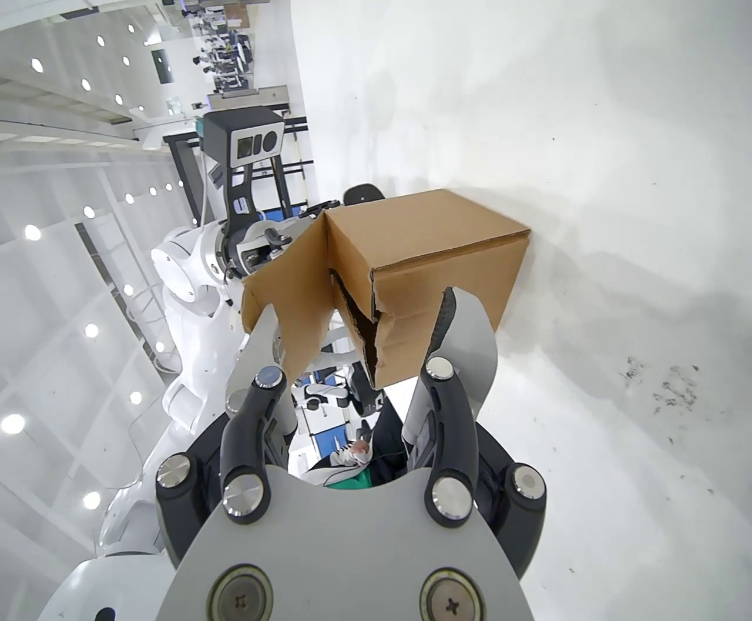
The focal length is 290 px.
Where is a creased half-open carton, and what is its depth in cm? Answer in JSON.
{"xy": [382, 261], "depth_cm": 11.4}
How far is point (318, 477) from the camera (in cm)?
110.1
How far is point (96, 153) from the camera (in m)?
4.194
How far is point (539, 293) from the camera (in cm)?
13.3
